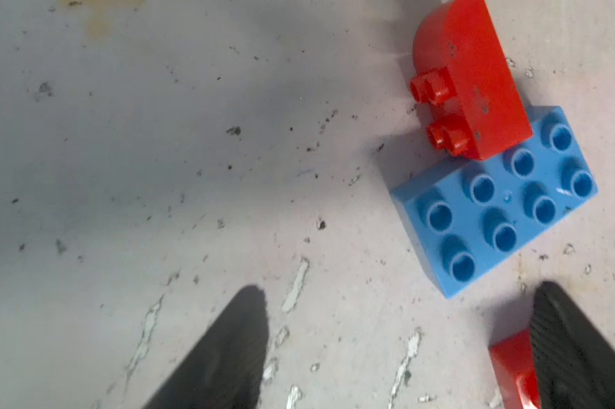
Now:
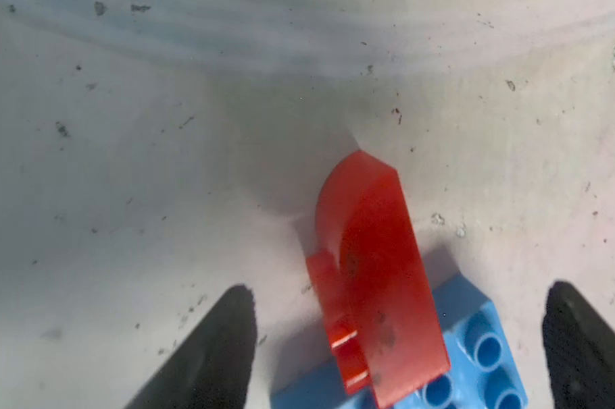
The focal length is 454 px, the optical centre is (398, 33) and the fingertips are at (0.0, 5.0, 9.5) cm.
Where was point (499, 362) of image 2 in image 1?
[571, 151]
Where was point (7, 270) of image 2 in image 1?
[201, 83]
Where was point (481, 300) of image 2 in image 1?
[552, 108]
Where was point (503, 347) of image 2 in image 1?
[573, 140]
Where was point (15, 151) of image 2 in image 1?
[200, 0]
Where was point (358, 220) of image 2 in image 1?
[453, 14]
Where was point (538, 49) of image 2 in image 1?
out of view
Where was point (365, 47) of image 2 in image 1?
out of view
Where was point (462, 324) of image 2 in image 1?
[538, 122]
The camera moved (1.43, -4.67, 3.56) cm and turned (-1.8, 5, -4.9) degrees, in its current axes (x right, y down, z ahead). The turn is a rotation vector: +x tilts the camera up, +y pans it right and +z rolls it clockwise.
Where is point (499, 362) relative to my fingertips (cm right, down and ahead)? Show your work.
Same point in image 1: (571, 151)
Lens distortion: small
Corrected for the turn = (571, 151) rotated by (1.8, -5, 4.9) degrees = (516, 145)
Disparity in y = 145 − 362 = -217 px
Pixels from centre = 145 − 33 = 112 px
Depth = (focal length × move down − pixels from centre × move ahead) / disparity = (454 × (-4.67) − 112 × 3.56) / (-217) = (-2120.18 − 398.72) / (-217) = -2518.9 / (-217) = 11.6 cm
Right of the camera ≈ 2.6 cm
Down from the camera ≈ 7.9 cm
Offset = (right, down, depth) − fingertips = (2.6, 7.9, 11.6) − (0.0, 5.0, 9.5) = (2.6, 2.9, 2.1) cm
If I closed now, would that point be between the fingertips? no
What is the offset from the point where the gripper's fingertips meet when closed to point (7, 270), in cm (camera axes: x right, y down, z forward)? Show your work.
Same point in image 1: (201, 83)
Lens distortion: small
Corrected for the turn = (201, 83) rotated by (1.8, -5, 4.9) degrees = (149, 51)
Disparity in y = 51 − 270 = -219 px
Pixels from centre = 51 − 33 = 18 px
Depth = (focal length × move down − pixels from centre × move ahead) / disparity = (454 × (-4.67) − 18 × 3.56) / (-219) = (-2120.18 − 64.08) / (-219) = -2184.26 / (-219) = 10.0 cm
Right of the camera ≈ -8.6 cm
Down from the camera ≈ 4.9 cm
Offset = (right, down, depth) − fingertips = (-8.6, 4.9, 10.0) − (0.0, 5.0, 9.5) = (-8.6, -0.1, 0.5) cm
If I closed now, would that point be between the fingertips? no
